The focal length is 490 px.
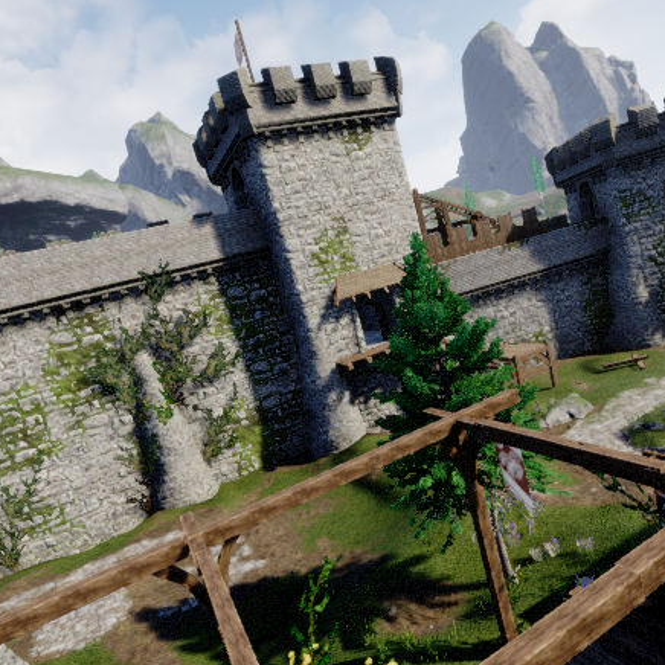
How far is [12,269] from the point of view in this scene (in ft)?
86.8

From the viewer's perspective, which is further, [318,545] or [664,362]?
[664,362]

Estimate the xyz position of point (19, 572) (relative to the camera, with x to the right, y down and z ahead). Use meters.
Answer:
(-16.44, 12.68, 25.63)

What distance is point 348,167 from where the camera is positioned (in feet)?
103

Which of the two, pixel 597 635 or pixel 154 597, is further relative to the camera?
pixel 154 597

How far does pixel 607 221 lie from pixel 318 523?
105 feet

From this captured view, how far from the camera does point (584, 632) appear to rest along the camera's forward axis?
4.50 meters

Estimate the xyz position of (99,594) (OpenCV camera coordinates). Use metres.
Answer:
(-3.89, 4.40, 8.09)

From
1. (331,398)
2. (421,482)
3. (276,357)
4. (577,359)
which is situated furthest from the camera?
(577,359)

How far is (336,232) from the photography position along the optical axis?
30902 millimetres

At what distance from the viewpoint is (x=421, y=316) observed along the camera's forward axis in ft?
44.7

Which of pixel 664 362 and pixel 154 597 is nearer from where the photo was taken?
pixel 154 597

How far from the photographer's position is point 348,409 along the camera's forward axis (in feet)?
101

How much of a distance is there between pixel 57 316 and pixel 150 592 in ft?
51.3

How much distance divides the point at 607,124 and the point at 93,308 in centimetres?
3588

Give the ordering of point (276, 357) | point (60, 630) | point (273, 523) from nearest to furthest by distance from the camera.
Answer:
point (60, 630), point (273, 523), point (276, 357)

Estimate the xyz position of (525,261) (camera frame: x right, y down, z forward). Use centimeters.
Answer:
(1477, -534, 3708)

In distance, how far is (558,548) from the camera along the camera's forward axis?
51.3 ft

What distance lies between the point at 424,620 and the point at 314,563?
22.7 ft

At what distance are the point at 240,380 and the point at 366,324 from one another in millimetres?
13057

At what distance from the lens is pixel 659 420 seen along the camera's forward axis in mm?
22744

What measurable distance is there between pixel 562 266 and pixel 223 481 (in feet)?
97.2

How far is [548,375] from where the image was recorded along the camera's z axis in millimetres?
35799
